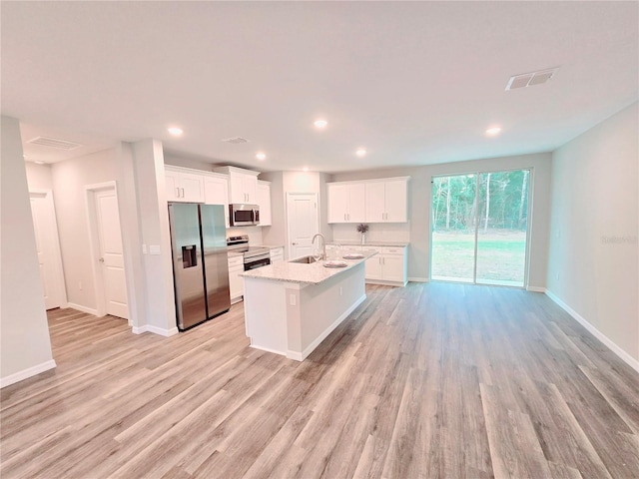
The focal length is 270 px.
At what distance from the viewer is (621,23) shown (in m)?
1.51

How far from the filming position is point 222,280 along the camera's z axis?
4352 millimetres

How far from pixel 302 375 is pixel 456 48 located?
295 centimetres

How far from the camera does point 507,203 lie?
17.9 ft

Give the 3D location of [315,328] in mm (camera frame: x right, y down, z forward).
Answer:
(-54, 1082, 3209)

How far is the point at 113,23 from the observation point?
1.42 m

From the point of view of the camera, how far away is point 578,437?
6.07 feet

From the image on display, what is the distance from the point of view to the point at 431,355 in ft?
9.72

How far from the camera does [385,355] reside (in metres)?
2.99

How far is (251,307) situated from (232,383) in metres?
0.89

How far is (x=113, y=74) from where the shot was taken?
6.25 ft

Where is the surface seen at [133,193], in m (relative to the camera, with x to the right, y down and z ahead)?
(-2.56, -0.64, 3.64)

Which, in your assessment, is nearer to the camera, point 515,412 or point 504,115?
point 515,412

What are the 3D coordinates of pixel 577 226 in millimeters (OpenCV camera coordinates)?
(3691, -193, 3791)

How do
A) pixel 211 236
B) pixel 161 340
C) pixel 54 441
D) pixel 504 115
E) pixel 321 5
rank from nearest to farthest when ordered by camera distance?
pixel 321 5
pixel 54 441
pixel 504 115
pixel 161 340
pixel 211 236

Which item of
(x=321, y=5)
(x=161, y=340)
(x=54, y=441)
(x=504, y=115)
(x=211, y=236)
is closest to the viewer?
(x=321, y=5)

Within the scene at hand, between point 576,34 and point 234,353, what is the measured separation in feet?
12.8

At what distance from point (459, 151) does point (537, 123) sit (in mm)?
1428

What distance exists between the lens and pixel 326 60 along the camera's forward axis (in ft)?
5.90

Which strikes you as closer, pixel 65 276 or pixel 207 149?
pixel 207 149

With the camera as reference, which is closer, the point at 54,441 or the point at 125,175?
the point at 54,441

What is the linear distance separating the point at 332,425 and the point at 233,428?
29.7 inches

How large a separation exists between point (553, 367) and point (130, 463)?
370 centimetres
